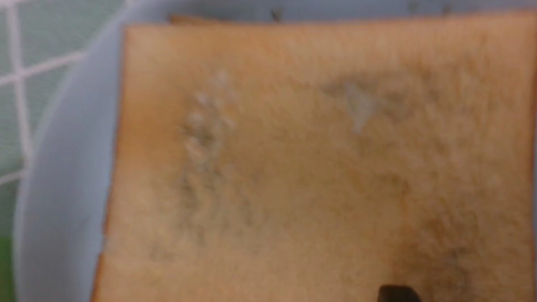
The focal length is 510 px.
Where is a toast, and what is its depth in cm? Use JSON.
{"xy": [321, 181], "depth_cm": 13.9}
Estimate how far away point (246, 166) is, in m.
0.14
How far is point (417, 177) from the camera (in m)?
0.14
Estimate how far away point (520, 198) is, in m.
0.13
